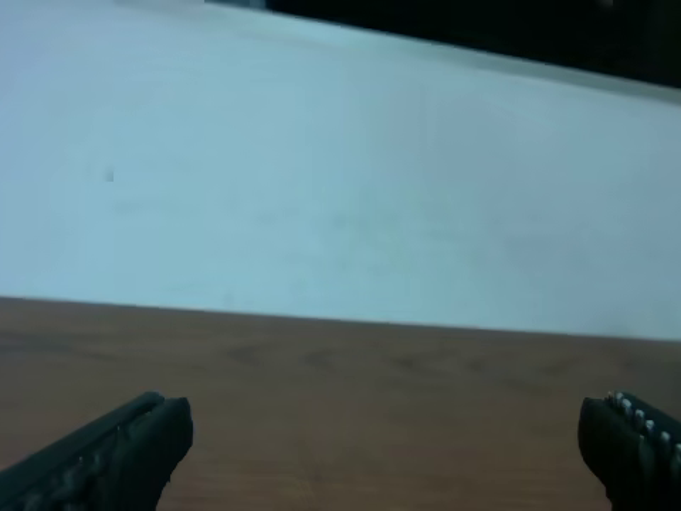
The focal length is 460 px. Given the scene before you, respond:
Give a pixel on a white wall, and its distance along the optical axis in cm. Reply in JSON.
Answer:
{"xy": [356, 185], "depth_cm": 59.1}

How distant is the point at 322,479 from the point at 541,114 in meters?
0.499

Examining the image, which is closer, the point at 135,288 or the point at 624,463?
the point at 624,463

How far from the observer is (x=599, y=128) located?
1.918 feet

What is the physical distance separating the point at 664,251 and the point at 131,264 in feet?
2.487

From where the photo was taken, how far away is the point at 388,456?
0.417m

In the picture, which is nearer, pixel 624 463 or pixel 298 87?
pixel 624 463

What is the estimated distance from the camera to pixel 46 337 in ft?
1.775

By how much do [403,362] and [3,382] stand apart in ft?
1.333

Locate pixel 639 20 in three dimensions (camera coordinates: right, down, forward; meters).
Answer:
(0.405, -0.320, 0.582)

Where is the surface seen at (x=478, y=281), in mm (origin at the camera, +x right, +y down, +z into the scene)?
(200, 38, 647)

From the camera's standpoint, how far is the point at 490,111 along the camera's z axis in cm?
57.0

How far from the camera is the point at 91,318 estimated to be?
23.09 inches

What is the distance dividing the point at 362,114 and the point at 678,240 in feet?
1.693

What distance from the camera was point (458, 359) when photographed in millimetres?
587

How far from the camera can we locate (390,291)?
64.4 centimetres

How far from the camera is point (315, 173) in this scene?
584 mm

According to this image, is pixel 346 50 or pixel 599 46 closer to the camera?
pixel 346 50
